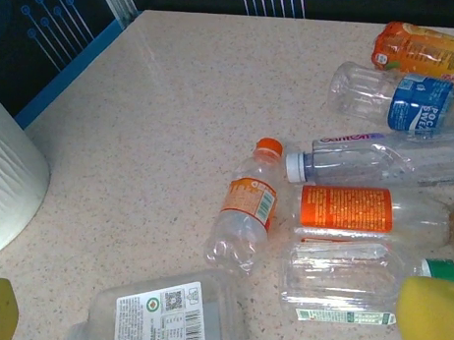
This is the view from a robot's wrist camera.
<question>In reach or out of reach: with a 20 cm straight-line reach from the fingertips, is the orange-capped bottle at [245, 209] within reach? (Y/N)</question>
<answer>N</answer>
<question>To bring the orange-capped bottle at [245, 209] to the square bottle at [158, 332], is the motion to the right or to the left in the image?</question>
<answer>left</answer>
<question>To reach the square bottle at [158, 332] in this image, which way should the orange-capped bottle at [245, 209] go vertically?</question>
<answer>down</answer>
<question>Would advancing the gripper 40 cm along its pointing direction carry the fingertips beyond the point level with the square bottle at [158, 332]? (Y/N)</question>
<answer>Y</answer>
